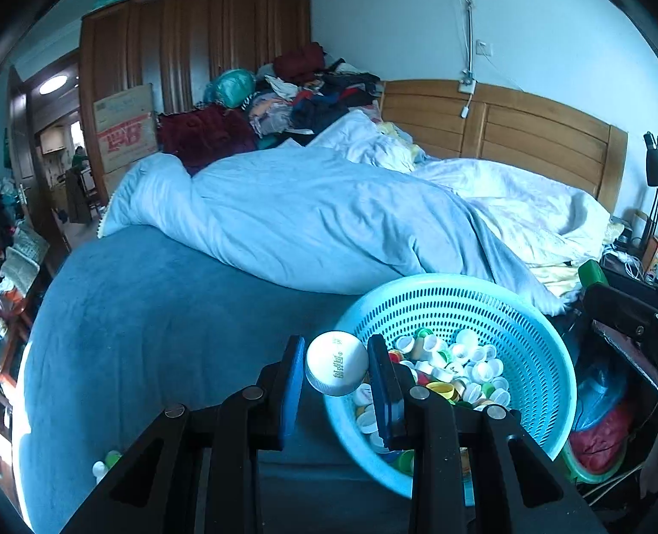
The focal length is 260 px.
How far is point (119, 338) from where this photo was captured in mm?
433

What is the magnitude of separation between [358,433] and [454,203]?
0.582m

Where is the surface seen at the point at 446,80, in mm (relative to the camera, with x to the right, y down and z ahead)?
(603, -980, 1004)

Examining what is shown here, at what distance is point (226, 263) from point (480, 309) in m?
0.581

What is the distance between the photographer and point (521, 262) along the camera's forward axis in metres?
0.456

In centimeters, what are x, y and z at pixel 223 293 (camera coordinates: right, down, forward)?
(-24.4, 5.9, 56.7)

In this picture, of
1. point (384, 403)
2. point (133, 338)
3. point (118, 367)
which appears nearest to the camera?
point (384, 403)

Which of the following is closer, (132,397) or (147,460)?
(147,460)

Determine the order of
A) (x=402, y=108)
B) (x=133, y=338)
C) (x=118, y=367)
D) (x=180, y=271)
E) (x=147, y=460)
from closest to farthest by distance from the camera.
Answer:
(x=147, y=460), (x=118, y=367), (x=133, y=338), (x=180, y=271), (x=402, y=108)

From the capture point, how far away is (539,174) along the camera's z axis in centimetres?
79.0

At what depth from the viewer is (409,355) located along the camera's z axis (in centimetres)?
39.2

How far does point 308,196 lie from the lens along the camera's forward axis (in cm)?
77.9

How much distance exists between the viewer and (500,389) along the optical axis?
0.964ft

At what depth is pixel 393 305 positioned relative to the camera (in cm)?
40.6

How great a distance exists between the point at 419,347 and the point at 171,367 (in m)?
0.441

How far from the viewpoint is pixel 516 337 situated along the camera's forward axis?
34.2 centimetres

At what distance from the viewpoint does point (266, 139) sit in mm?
1582

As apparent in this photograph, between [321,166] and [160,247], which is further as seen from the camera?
[321,166]

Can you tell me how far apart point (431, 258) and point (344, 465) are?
15.91 inches

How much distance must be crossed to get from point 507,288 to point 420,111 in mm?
1191

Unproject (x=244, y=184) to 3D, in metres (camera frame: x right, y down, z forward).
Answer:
(-0.317, -0.315, 0.921)

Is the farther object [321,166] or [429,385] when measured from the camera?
[321,166]

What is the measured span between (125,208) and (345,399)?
1.200 meters
